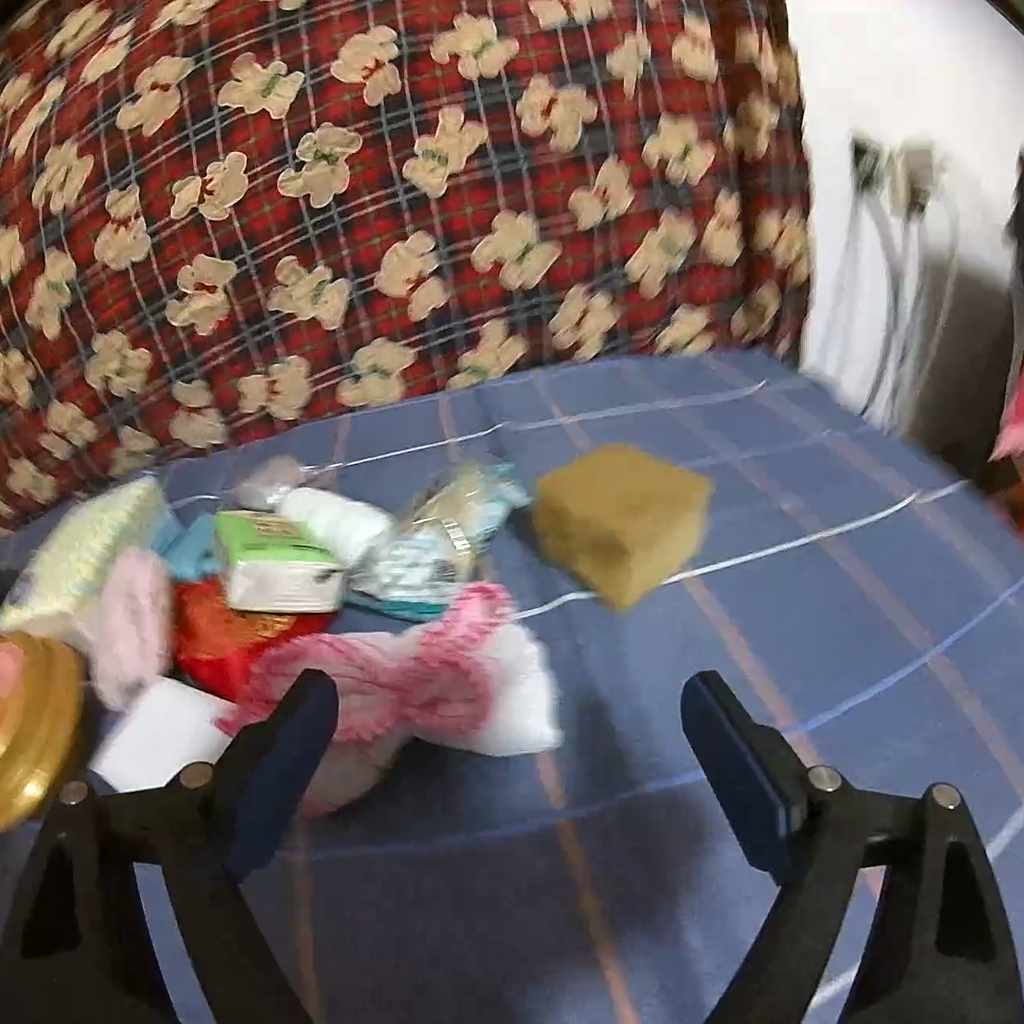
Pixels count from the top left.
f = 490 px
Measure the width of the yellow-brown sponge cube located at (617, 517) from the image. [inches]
About 2.9 in.
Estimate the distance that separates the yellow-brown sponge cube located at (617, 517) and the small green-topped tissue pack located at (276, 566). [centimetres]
Estimated: 13.9 cm.
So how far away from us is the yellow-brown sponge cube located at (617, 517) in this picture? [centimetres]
Estimated at 19.1 cm.
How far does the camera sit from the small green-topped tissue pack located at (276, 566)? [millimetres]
The camera is 179 mm from the small green-topped tissue pack located at (276, 566).
